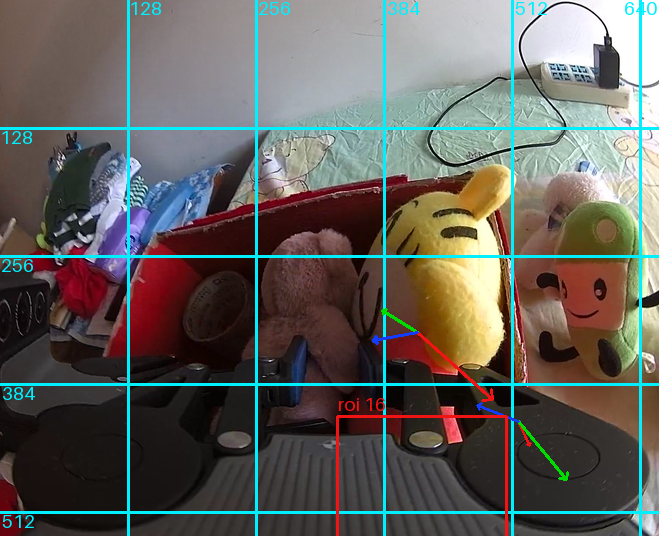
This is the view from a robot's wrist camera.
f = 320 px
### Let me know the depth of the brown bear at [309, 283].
~18.2 centimetres

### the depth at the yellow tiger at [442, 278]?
~11.8 centimetres

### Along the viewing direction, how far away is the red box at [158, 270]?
~28.9 centimetres

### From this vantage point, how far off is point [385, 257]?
~16.1 centimetres

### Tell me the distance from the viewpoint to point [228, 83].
~56.5 centimetres

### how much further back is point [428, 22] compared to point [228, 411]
~34.5 centimetres

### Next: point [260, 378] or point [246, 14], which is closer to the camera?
point [260, 378]

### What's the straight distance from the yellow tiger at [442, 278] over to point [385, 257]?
~4.7 centimetres

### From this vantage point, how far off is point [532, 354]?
~22.2 centimetres

